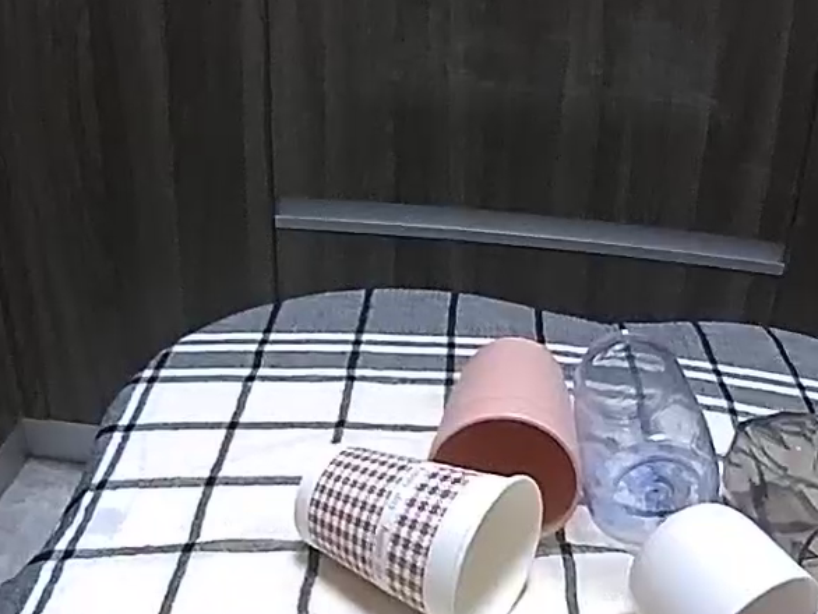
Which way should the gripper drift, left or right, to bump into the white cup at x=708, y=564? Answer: Right
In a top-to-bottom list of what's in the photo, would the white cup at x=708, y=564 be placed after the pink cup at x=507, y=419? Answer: Yes
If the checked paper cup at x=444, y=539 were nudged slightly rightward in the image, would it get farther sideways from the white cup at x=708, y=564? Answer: No
